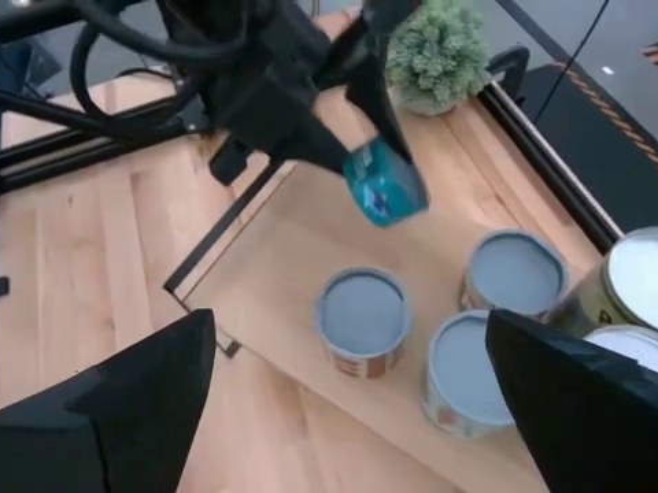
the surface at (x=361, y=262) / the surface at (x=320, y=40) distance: 180mm
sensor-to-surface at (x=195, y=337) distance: 89mm
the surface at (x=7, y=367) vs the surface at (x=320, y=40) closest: the surface at (x=320, y=40)
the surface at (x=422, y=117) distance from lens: 657mm
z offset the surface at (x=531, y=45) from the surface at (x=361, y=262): 1617mm
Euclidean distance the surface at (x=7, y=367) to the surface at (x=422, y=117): 632mm
